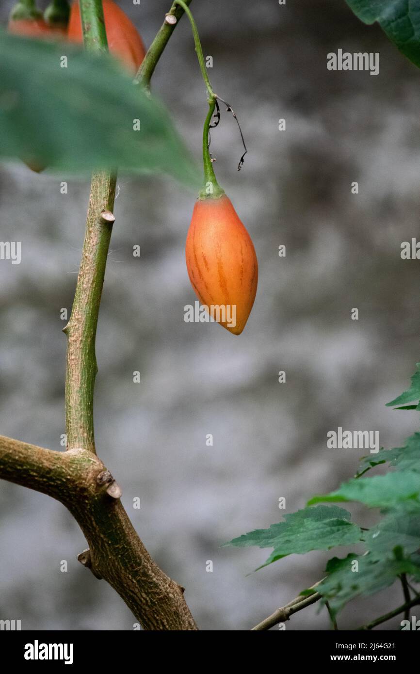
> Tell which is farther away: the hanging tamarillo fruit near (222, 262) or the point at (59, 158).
The hanging tamarillo fruit near (222, 262), by depth.
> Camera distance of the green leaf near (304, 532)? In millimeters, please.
Around 433 mm.
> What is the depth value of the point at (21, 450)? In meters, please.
Its depth is about 0.406 m.
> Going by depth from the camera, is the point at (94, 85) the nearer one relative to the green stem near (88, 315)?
Yes.
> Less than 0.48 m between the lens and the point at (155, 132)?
Yes.
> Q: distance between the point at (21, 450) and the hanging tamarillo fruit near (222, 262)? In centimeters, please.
approx 12.8 cm
